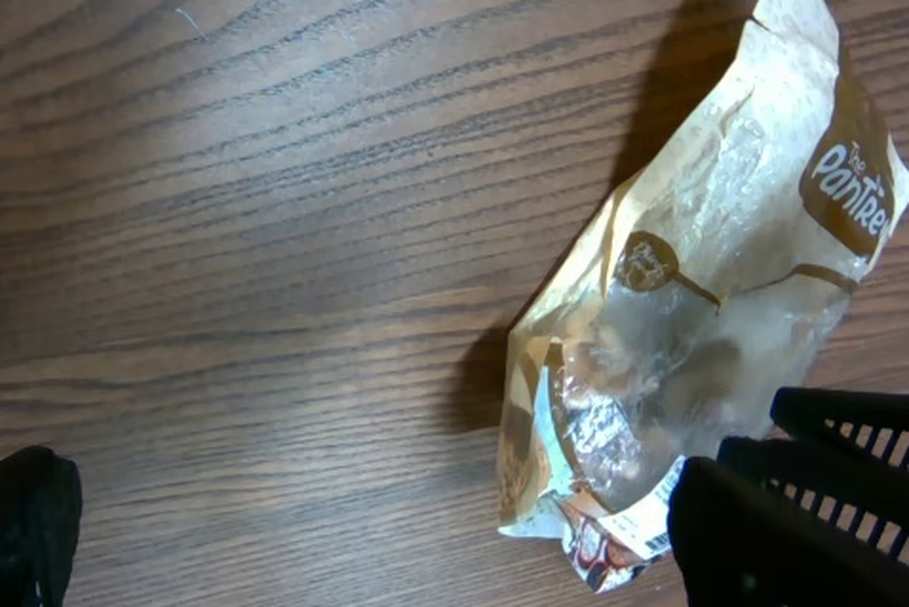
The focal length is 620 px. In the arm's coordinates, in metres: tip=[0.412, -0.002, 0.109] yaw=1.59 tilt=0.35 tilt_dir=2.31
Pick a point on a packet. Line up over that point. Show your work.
Packet: at (679, 320)
Spot straight below the gripper: (270, 291)
Gap right in the picture ≈ 0.148 m
Gap up in the picture ≈ -0.015 m
Picture right, in the arm's axes = (cos(yaw), sin(yaw)) = (cos(1.59), sin(1.59)) = (-0.019, 1.000)
Picture up, in the arm's axes = (-sin(yaw), cos(yaw)) = (-1.000, -0.019)
Move = gap right × picture right + gap up × picture up = 0.148 × (-0.019, 1.000) + (-0.015) × (-1.000, -0.019) = (0.012, 0.148) m
Target = tip + move = (0.412, -0.002) + (0.012, 0.148) = (0.424, 0.146) m
Length of the move = √(0.012² + 0.148²) = 0.148 m
Lined up before the move (within 0.02 m)? 0.148 ≥ 0.02, so no
